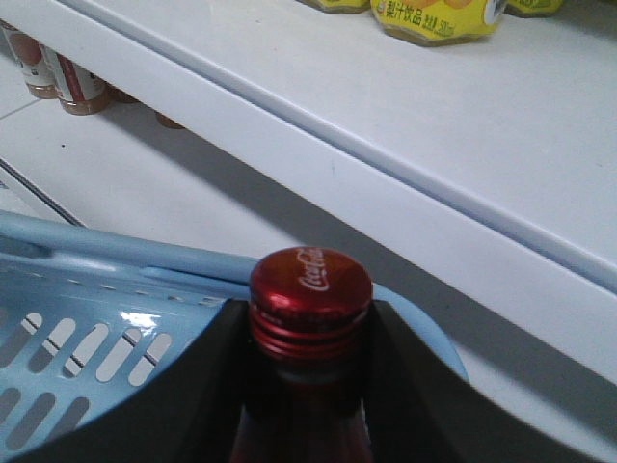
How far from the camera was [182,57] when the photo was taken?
24.7 cm

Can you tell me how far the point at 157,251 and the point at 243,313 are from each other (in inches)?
3.79

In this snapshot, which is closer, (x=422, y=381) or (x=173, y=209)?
(x=422, y=381)

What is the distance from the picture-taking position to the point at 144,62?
25.3cm

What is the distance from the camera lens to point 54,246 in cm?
19.1

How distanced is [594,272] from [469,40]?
163mm

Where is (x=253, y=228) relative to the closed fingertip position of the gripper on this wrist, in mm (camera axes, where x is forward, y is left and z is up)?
(450, 69, 15)

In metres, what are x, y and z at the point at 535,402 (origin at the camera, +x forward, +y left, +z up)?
(0.446, -0.209, -0.174)

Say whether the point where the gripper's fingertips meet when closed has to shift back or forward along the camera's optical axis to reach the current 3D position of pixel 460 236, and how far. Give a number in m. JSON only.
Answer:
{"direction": "forward", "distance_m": 0.069}

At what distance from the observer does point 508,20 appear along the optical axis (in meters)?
0.307

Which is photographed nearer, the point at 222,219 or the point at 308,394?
the point at 308,394

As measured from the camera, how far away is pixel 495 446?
0.206 ft

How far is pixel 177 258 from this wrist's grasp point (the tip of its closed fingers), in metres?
0.087

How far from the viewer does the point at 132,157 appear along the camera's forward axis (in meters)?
0.636

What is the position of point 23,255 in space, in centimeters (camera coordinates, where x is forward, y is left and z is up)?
(19.7, 11.8, -1.6)

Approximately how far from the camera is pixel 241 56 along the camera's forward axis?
0.811 feet

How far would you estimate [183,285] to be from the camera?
197 mm

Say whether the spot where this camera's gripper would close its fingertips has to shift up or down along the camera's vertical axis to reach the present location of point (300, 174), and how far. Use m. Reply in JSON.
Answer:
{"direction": "up", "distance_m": 0.049}

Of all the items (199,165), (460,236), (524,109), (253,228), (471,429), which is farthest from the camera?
(199,165)

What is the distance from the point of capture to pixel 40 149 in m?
0.640

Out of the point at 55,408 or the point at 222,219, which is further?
the point at 222,219

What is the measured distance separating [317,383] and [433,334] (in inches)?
2.93

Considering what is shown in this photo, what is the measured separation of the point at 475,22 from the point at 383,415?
0.756ft

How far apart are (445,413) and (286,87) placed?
7.36 inches

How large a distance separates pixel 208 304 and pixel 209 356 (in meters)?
0.135

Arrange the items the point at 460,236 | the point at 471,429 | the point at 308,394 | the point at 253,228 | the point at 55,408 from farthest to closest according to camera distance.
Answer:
the point at 253,228
the point at 55,408
the point at 460,236
the point at 308,394
the point at 471,429

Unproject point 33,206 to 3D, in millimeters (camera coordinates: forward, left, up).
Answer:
(568, 328, 10)
